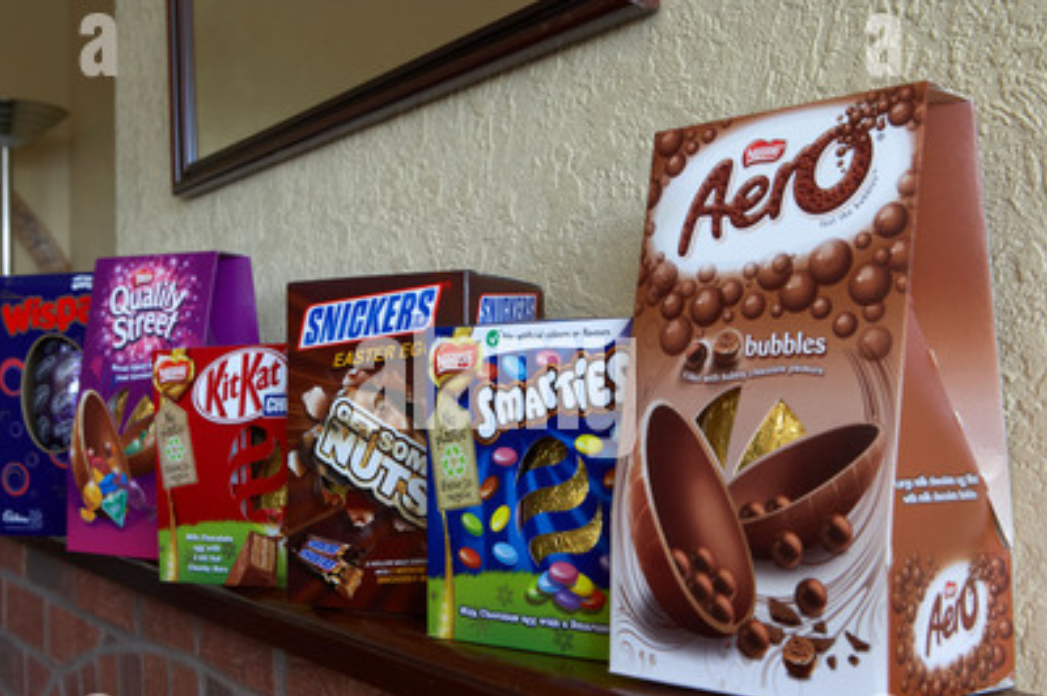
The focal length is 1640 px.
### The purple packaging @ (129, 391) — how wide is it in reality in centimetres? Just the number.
11.6

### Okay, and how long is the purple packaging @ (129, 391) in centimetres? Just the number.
20.5

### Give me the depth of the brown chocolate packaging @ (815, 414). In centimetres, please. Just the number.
64.7

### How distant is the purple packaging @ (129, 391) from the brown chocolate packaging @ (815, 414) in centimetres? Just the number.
55.1

